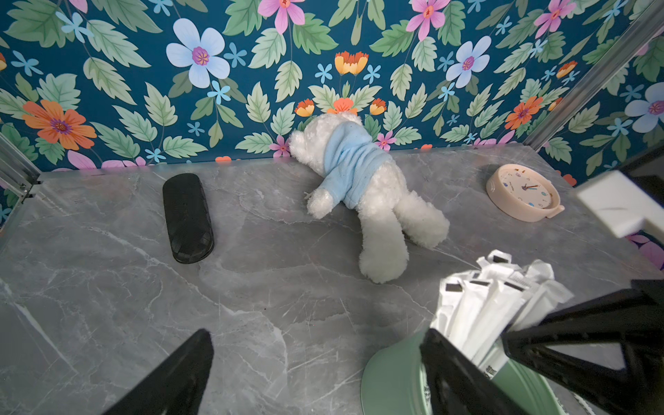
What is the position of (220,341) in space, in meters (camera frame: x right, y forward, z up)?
(-0.131, 0.302, -0.161)

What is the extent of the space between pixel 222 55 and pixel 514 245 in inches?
23.90

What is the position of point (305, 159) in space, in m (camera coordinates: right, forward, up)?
(-0.029, 0.426, 0.085)

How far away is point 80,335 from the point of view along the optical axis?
0.289m

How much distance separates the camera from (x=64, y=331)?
11.40 inches

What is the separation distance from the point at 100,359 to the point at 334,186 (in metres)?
0.365

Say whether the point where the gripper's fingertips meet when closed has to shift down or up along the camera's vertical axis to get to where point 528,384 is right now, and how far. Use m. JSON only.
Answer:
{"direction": "down", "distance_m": 0.078}

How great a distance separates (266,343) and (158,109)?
0.396 m

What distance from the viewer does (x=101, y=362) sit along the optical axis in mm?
276

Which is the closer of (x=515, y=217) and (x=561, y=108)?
(x=515, y=217)

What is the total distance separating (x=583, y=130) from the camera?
1.920ft

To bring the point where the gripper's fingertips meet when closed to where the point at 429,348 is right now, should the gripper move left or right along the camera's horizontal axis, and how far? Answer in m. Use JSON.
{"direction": "right", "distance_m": 0.042}

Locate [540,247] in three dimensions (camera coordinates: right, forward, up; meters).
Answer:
(0.428, 0.451, -0.070)

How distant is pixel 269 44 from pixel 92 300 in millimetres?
428

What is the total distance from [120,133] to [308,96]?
34.0 cm

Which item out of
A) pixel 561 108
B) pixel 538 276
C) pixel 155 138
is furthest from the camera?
pixel 561 108

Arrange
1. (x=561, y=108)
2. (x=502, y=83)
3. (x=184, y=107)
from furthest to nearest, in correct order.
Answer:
1. (x=561, y=108)
2. (x=502, y=83)
3. (x=184, y=107)

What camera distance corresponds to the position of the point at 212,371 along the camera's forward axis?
0.927 feet

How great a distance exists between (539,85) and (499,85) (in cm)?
11.7

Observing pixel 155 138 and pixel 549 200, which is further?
pixel 549 200

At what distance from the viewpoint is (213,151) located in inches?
18.69

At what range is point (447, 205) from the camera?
488 millimetres

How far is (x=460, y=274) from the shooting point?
0.162 metres

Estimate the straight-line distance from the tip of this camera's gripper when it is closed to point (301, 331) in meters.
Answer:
0.249

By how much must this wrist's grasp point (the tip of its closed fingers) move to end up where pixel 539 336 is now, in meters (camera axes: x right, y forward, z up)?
(0.142, 0.055, -0.027)

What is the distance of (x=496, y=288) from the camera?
0.531 feet

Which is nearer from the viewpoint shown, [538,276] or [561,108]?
[538,276]
